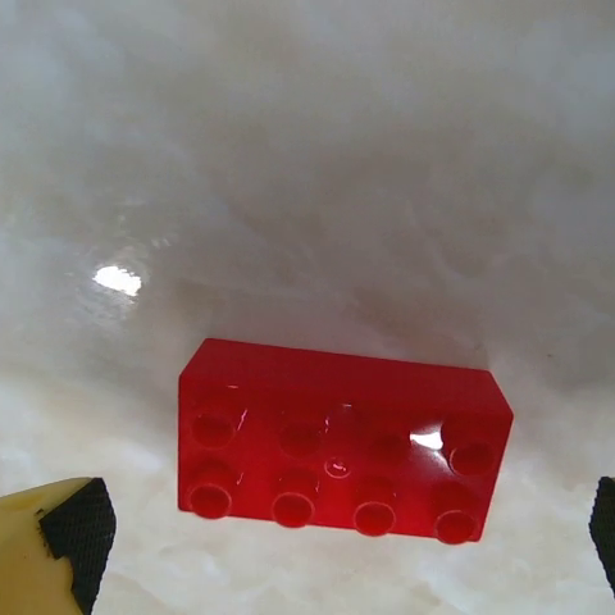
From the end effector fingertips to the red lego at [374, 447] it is 1.1 cm.
